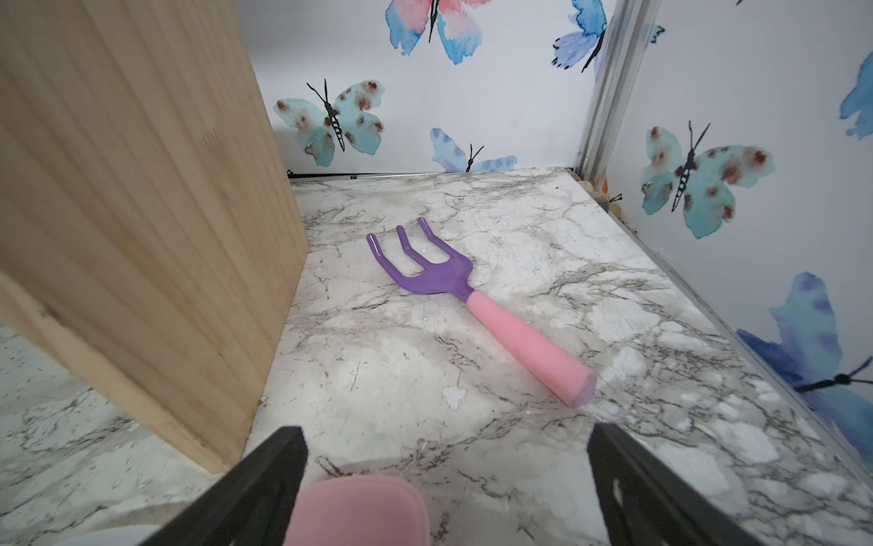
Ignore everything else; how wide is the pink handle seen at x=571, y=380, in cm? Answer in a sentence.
To fit around the pink handle seen at x=571, y=380, the fingers should spread 2.3cm.
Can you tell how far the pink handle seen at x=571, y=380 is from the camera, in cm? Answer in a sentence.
The distance from the camera to the pink handle seen at x=571, y=380 is 18.7cm.
